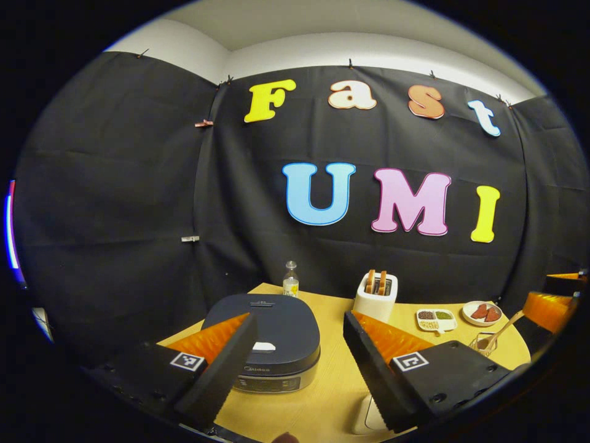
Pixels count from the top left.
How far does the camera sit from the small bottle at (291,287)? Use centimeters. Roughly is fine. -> 76 cm.
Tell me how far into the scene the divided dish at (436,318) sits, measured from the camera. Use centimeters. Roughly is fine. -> 52 cm.
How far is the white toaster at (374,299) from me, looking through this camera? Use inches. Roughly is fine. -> 20 in.
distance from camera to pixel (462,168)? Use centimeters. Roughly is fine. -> 64 cm.
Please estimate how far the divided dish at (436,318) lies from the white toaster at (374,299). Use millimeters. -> 334 mm.
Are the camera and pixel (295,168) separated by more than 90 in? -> No.
